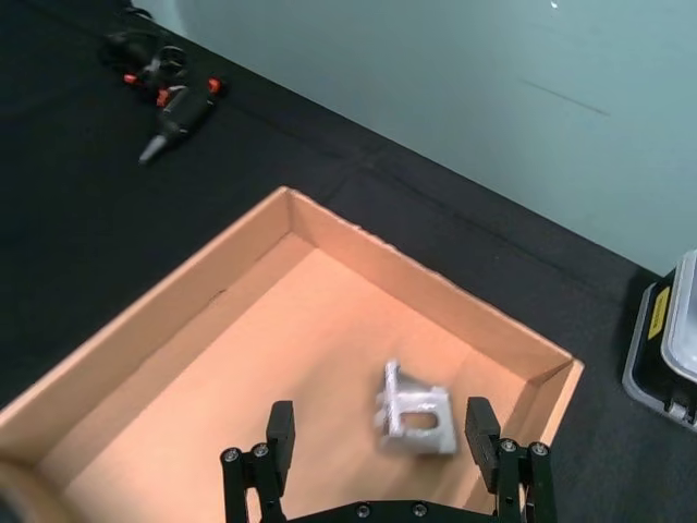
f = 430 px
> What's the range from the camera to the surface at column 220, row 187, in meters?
0.331 meters.
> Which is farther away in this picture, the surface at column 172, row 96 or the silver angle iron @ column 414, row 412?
The surface at column 172, row 96.
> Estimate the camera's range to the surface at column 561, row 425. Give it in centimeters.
23.7 centimeters.
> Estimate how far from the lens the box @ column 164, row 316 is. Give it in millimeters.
238 millimeters.
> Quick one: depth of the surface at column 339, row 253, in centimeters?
28.6 centimeters.
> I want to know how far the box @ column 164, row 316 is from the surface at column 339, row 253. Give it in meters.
0.113 meters.
